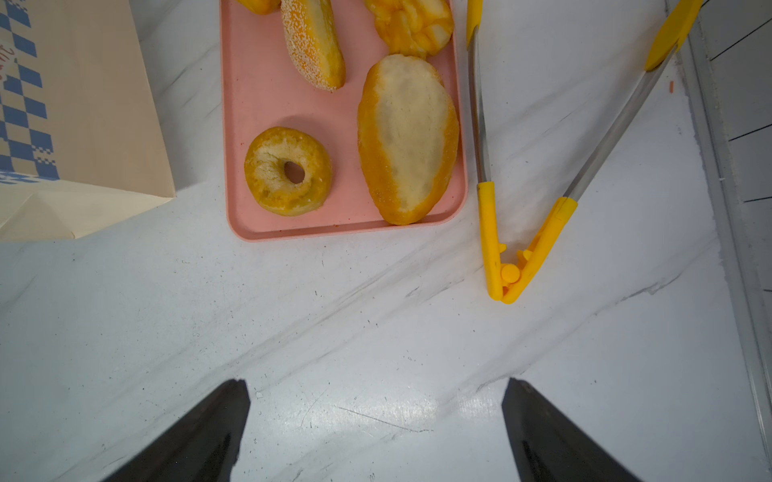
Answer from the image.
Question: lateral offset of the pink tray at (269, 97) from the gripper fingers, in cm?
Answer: Left by 12.9 cm.

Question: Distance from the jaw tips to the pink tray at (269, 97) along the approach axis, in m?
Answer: 0.294 m.

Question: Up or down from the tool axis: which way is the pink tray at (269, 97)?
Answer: Up.

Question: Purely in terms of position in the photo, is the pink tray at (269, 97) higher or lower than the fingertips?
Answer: Higher.

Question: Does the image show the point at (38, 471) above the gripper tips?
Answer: No.

